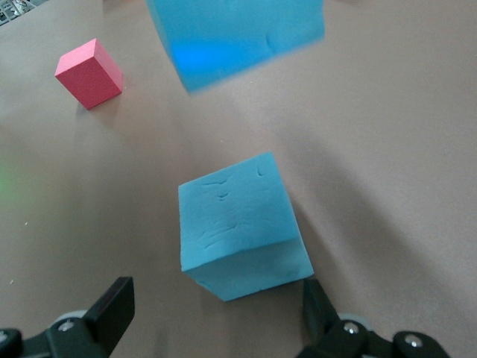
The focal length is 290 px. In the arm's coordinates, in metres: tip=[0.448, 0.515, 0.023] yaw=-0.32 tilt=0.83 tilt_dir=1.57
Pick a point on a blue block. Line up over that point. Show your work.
Blue block: at (242, 247)
Going straight down, the gripper lands at: (221, 285)
Error right in the picture ≈ 0.020 m
Error up in the picture ≈ 0.010 m
Picture right, in the arm's axes = (cos(yaw), sin(yaw)) = (cos(-0.32), sin(-0.32)) = (0.949, -0.315)
Picture up, in the arm's axes = (-sin(yaw), cos(yaw)) = (0.315, 0.949)
Move = error right * picture right + error up * picture up = 0.020 * (0.949, -0.315) + 0.010 * (0.315, 0.949) = (0.022, 0.003) m
New position = tip + move = (0.448, 0.515) + (0.022, 0.003) = (0.470, 0.518) m
Length of the move = sqrt(0.022^2 + 0.003^2) = 0.022 m
Lined up to begin with (within 0.02 m)? 0.022 >= 0.02, so no
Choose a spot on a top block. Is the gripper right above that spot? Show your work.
Top block: at (88, 72)
Going straight down, the gripper lands at: (221, 285)
Error right in the picture ≈ -0.197 m
Error up in the picture ≈ 0.302 m
Picture right, in the arm's axes = (cos(yaw), sin(yaw)) = (cos(-0.32), sin(-0.32)) = (0.949, -0.315)
Picture up, in the arm's axes = (-sin(yaw), cos(yaw)) = (0.315, 0.949)
Move = error right * picture right + error up * picture up = -0.197 * (0.949, -0.315) + 0.302 * (0.315, 0.949) = (-0.092, 0.349) m
New position = tip + move = (0.448, 0.515) + (-0.092, 0.349) = (0.356, 0.864) m
Length of the move = sqrt((-0.092)^2 + 0.349^2) = 0.361 m
Lined up (within 0.02 m)? 0.361 >= 0.02, so no
